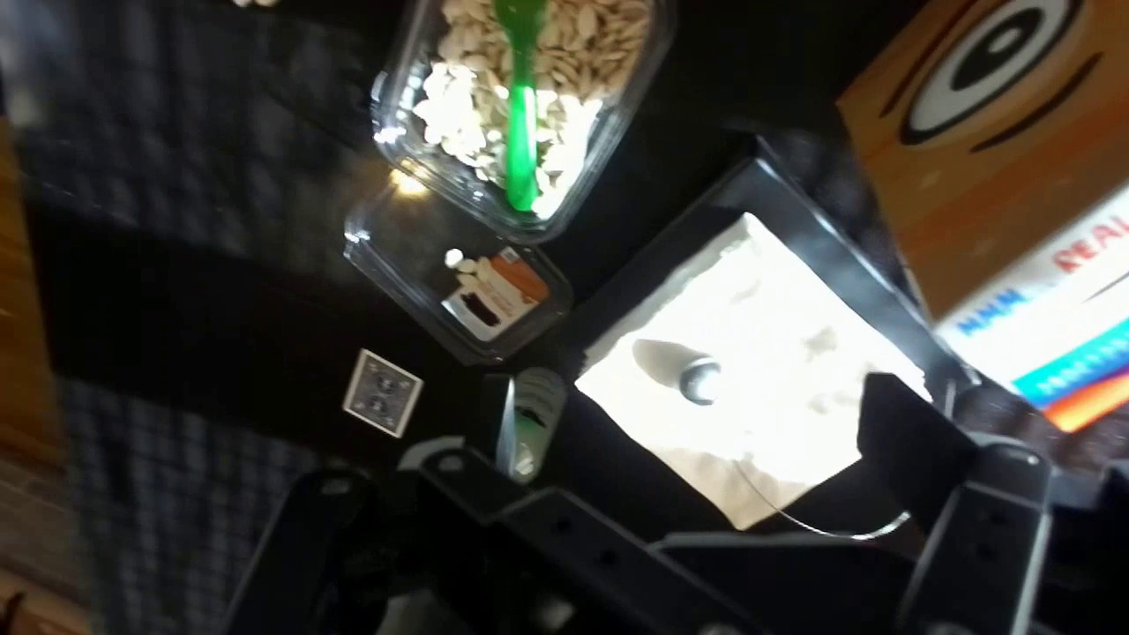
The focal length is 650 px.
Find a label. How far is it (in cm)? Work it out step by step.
Position in the image: (504, 287)
Opposite edges: (467, 260), (515, 322)
Span in pixels = √((515 − 467)² + (322 − 260)²) = 78 px
Real span ≈ 6.5 cm
Depth = focal length × real span ÷ span in pixels = 650 × 6.5 ÷ 78 = 54.2 cm
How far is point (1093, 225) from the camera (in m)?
0.151
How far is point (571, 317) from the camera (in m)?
0.496
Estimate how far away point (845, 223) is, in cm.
43.6
